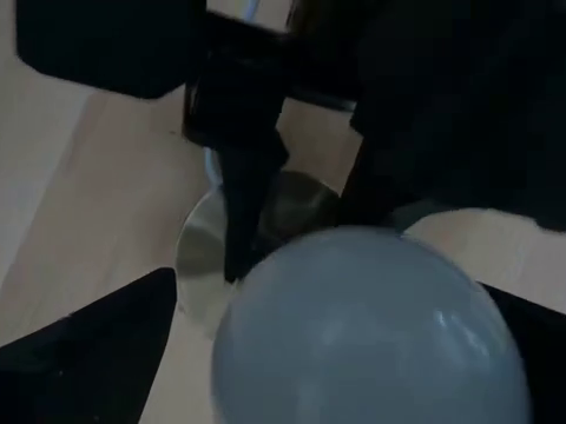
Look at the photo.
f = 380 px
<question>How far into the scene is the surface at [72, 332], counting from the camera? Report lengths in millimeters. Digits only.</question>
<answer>65</answer>
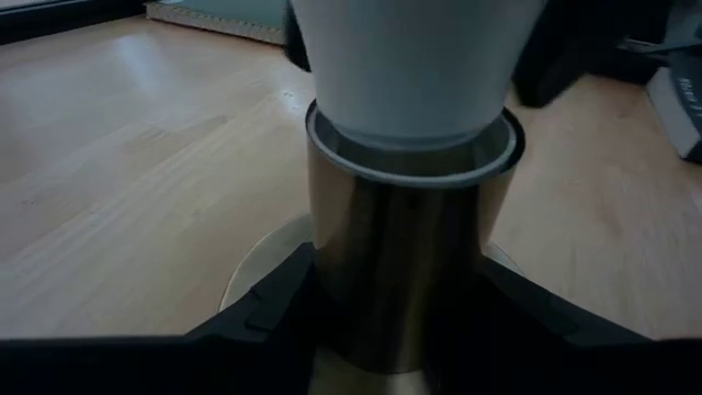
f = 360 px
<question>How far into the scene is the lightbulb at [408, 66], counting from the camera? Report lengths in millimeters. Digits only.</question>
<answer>49</answer>
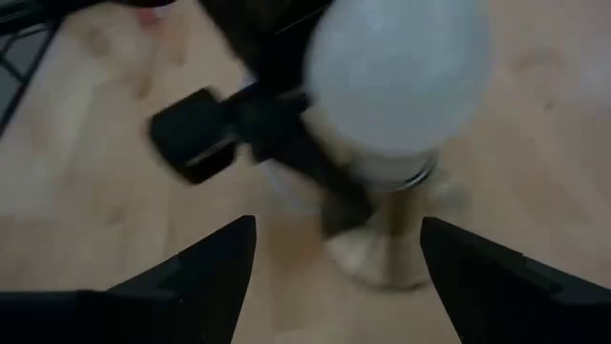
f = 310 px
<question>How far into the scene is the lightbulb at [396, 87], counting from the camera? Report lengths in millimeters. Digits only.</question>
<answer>95</answer>
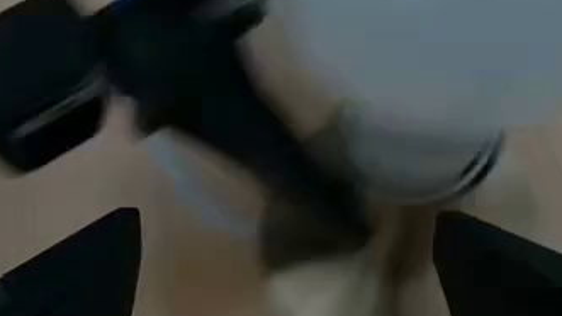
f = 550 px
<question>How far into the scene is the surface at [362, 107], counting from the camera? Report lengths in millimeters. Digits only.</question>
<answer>99</answer>
